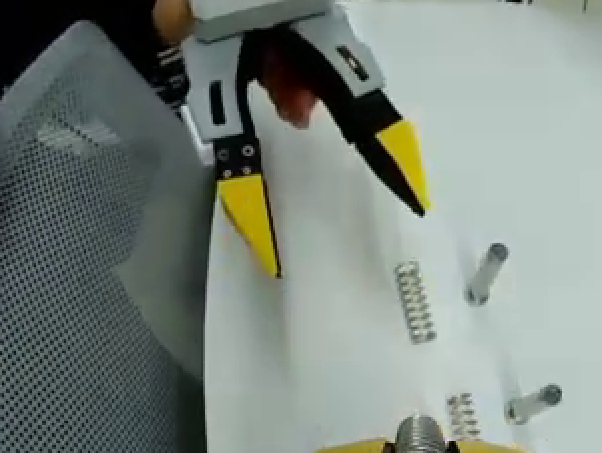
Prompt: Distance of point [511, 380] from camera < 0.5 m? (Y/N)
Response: Y.

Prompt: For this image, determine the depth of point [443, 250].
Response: About 0.28 m.

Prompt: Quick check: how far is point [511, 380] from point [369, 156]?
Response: About 0.16 m.

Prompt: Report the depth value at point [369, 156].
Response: About 0.22 m.

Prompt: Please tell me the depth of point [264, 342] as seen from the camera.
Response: About 0.27 m.

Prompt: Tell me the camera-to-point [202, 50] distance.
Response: About 0.20 m.

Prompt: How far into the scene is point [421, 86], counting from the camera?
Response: About 0.39 m.

